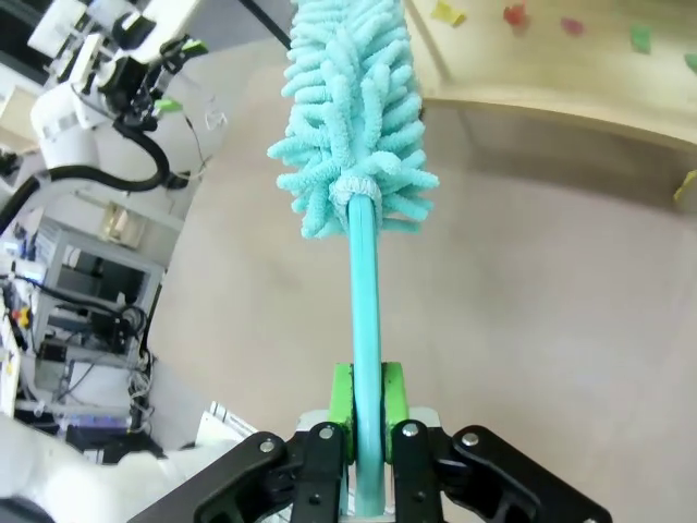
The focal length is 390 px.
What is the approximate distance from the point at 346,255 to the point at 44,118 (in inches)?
20.63

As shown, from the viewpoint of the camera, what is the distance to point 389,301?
0.468 m

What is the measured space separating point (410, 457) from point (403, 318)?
364 millimetres

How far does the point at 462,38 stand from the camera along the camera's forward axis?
1.044 feet

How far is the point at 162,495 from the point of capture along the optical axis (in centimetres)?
46.8

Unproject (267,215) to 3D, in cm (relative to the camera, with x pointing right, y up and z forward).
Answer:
(-12.2, 8.6, 60.0)

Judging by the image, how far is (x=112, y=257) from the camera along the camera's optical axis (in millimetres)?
1755

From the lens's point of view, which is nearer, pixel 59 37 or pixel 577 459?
pixel 577 459

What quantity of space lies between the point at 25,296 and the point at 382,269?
1.809 m

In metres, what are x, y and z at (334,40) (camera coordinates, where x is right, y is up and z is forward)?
(-0.005, 0.100, 0.151)

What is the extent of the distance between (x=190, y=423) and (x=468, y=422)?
1.709 m

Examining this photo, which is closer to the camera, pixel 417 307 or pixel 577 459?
pixel 577 459

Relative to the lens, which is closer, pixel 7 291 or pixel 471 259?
pixel 471 259

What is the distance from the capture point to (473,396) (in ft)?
1.289

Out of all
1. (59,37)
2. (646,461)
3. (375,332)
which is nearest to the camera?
(375,332)

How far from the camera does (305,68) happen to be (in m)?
0.159

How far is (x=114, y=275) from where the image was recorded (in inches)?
79.46

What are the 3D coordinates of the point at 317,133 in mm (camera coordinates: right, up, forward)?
(-11, 53, 146)

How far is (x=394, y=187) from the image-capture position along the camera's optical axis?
149mm

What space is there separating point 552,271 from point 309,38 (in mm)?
343

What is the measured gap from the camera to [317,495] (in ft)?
0.269

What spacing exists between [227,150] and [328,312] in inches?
15.49

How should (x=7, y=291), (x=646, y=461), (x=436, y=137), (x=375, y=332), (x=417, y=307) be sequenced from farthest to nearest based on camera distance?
(x=7, y=291), (x=436, y=137), (x=417, y=307), (x=646, y=461), (x=375, y=332)
